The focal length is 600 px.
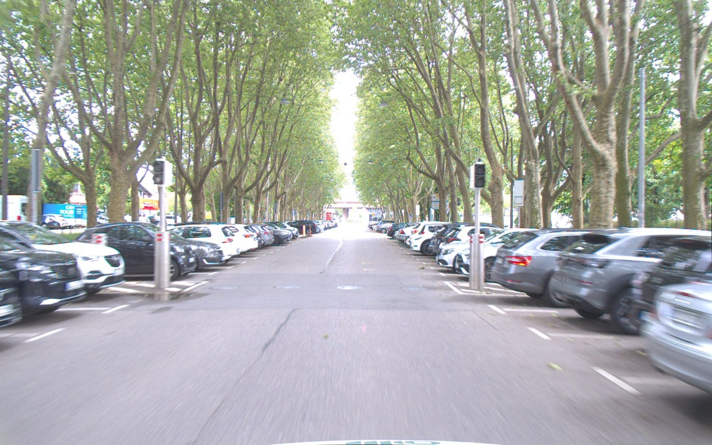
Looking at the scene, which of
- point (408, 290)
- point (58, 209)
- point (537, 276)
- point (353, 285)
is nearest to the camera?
point (537, 276)

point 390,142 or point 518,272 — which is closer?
point 518,272

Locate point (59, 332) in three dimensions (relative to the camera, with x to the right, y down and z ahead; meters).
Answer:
(-4.36, 1.56, 8.65)

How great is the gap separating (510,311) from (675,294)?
17.8ft

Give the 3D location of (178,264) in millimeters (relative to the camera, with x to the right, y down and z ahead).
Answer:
(-4973, 1192, 16220)

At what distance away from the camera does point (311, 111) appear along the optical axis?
65.1m

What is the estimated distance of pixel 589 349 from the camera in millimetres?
7404

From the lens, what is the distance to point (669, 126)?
127ft

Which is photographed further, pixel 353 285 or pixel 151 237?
pixel 151 237

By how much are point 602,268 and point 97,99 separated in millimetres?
47028

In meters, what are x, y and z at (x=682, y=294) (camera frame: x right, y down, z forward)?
(2.75, 0.62, 5.12)

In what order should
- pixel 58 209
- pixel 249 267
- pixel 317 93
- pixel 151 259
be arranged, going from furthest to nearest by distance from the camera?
pixel 58 209
pixel 317 93
pixel 249 267
pixel 151 259

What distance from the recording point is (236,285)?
14743mm

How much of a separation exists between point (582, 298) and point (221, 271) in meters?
12.8

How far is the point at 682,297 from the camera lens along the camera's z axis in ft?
16.8

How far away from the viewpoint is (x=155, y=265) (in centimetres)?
1618

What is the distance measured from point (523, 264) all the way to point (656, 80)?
29445 millimetres

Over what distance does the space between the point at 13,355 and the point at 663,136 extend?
135 feet

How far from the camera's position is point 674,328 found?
5216 millimetres

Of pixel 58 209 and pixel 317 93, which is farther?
pixel 58 209

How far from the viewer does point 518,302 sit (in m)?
11.9

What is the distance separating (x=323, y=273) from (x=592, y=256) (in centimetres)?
1036

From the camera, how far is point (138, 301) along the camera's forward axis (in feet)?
39.0
